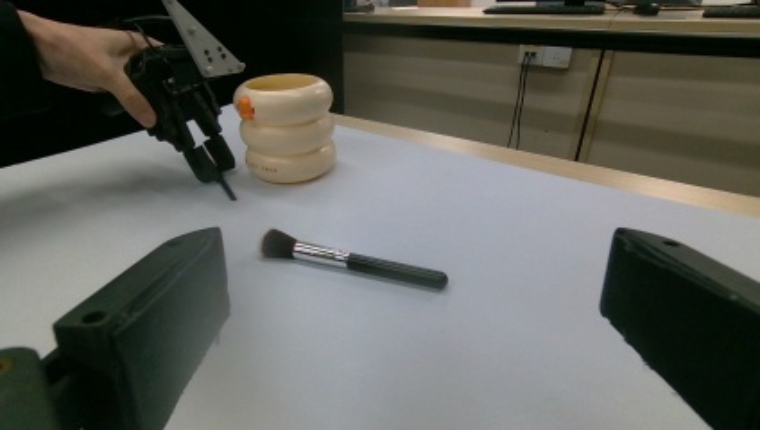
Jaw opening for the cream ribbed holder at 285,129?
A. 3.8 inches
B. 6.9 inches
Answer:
A
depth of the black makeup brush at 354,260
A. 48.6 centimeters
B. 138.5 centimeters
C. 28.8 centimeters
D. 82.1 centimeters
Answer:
C
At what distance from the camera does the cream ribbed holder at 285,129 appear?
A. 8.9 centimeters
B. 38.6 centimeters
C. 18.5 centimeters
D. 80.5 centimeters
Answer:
B
